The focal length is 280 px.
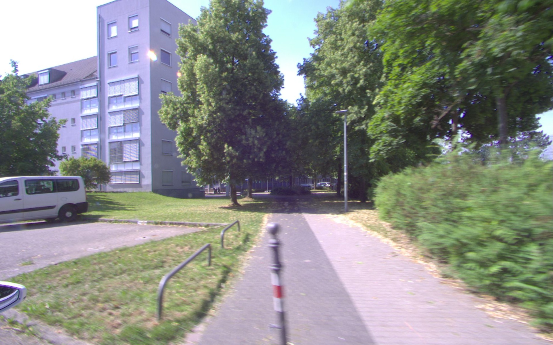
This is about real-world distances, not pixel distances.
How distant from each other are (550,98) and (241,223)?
48.6 feet

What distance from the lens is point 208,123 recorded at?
47.9ft

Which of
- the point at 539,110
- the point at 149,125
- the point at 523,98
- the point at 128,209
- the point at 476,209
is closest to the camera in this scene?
the point at 476,209

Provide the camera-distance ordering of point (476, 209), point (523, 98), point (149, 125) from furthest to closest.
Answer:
point (149, 125) → point (523, 98) → point (476, 209)

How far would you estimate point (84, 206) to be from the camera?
12.7 meters

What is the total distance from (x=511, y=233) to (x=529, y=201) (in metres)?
0.80

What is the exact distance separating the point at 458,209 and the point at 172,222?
851cm

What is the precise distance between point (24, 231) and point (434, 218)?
11.8m

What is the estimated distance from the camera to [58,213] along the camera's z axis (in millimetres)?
11863

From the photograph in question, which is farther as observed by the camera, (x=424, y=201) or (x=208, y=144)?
(x=208, y=144)

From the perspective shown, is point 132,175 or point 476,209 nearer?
point 476,209

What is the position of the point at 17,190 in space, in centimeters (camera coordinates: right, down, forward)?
(-1023, 49, 1113)

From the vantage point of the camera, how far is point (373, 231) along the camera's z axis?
27.0 feet

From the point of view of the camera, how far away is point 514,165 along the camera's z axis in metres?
4.90

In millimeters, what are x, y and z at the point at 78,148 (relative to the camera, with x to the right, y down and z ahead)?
(-22684, -3244, 32328)

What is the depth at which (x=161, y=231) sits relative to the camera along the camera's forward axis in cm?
847

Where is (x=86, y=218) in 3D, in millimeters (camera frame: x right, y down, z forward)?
(-8288, 1695, 12340)

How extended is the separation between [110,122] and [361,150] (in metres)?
27.5

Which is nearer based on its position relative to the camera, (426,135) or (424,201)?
(424,201)

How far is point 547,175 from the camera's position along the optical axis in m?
4.00

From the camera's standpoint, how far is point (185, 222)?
9.61 meters

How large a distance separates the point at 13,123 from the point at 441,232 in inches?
871

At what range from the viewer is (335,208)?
15.4 meters
